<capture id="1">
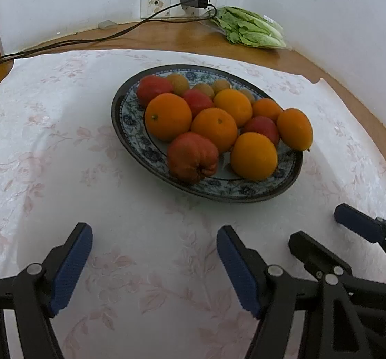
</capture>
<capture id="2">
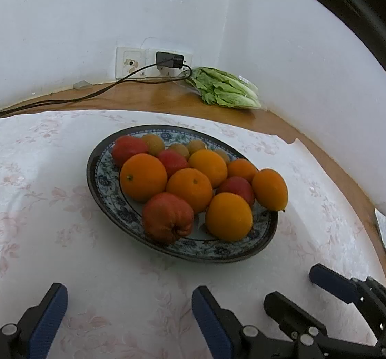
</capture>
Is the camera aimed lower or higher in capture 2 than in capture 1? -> higher
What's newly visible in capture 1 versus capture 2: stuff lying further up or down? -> down
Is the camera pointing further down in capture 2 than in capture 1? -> no
